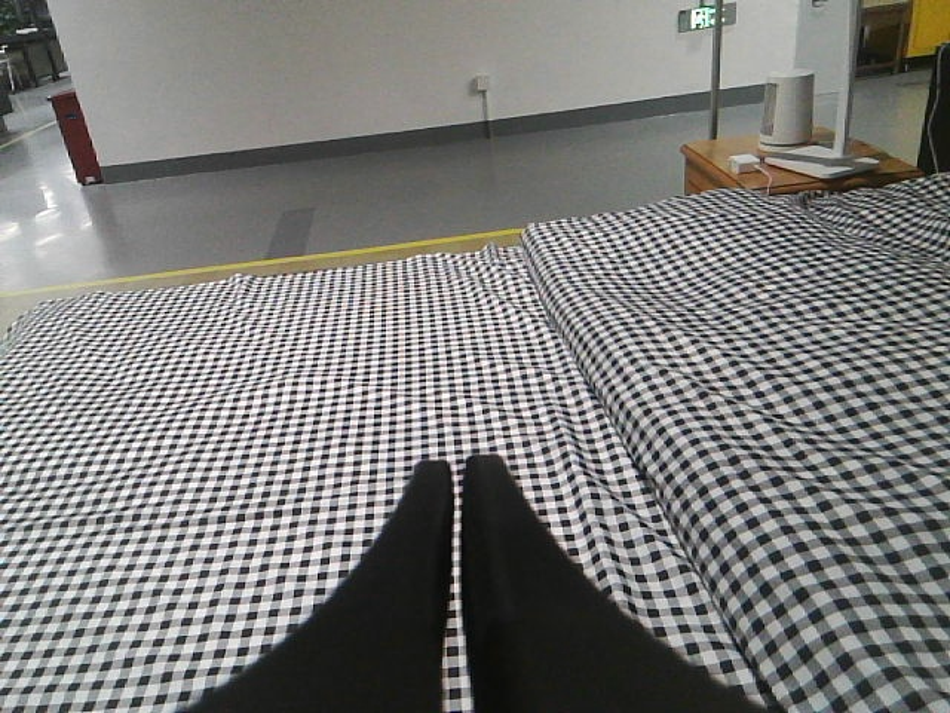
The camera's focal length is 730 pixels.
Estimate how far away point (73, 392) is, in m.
1.137
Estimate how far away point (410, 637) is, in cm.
7.8
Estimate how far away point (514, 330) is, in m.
1.148
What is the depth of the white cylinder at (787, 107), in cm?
172.9
